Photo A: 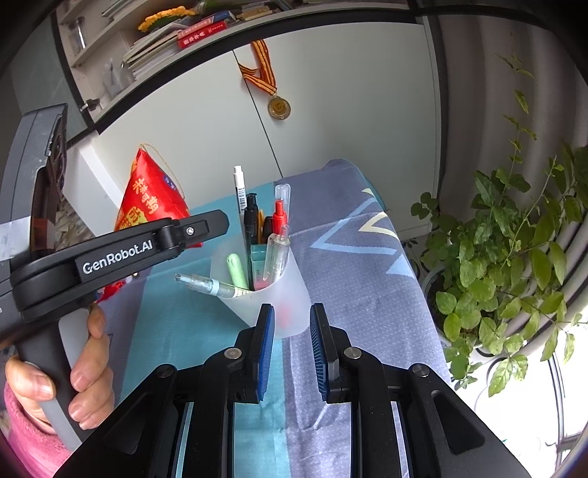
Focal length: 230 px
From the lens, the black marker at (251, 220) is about 6.7 inches away.
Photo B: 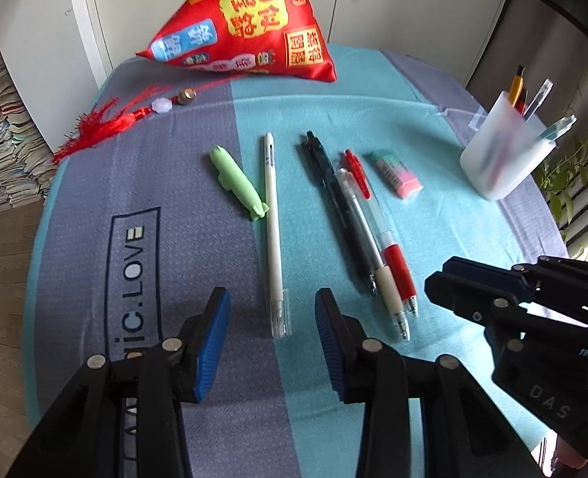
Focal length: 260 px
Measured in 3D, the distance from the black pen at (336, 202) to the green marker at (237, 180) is 2.7 inches.
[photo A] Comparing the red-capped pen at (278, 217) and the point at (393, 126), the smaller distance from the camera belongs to the red-capped pen at (278, 217).
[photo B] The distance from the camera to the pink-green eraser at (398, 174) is 7.6 inches.
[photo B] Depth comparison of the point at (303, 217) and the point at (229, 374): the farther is the point at (303, 217).
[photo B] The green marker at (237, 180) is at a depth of 6.7 inches.
